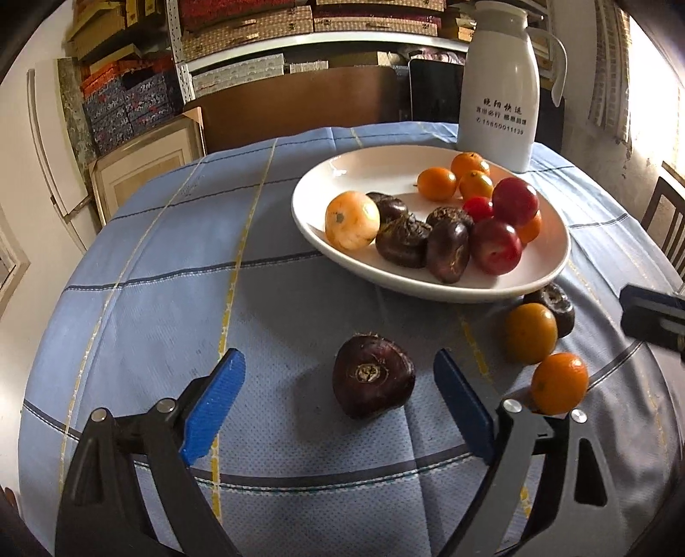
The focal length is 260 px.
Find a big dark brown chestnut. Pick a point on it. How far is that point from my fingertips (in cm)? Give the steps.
Where the fingertips would meet: at (338, 350), depth ≈ 13.1 cm
Big dark brown chestnut: at (374, 378), depth ≈ 11.7 cm
Ahead = object depth - fingertip depth = 11.7 - 13.1 = -1.4 cm
Right of the fingertips ≈ 1.7 cm
Down from the fingertips ≈ 1.0 cm
Distance = √(ahead² + right² + down²) = √((-1.4)² + 1.7² + 1.0²) = 2.4 cm
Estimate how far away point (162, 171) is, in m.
0.860
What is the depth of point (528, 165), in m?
0.329
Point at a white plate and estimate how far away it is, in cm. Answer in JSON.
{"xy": [391, 169], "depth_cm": 29.5}
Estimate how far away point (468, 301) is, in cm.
13.2
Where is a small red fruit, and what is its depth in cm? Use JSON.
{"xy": [514, 198], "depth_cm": 14.8}
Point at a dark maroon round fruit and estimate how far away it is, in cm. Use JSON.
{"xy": [448, 240], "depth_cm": 14.9}
